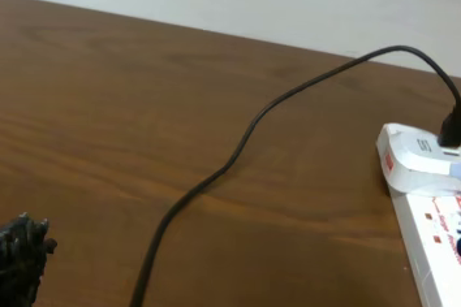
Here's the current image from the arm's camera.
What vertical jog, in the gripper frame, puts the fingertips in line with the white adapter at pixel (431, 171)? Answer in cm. 11.4 cm down
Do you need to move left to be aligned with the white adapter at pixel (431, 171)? no
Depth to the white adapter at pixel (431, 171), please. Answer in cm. about 32.0 cm
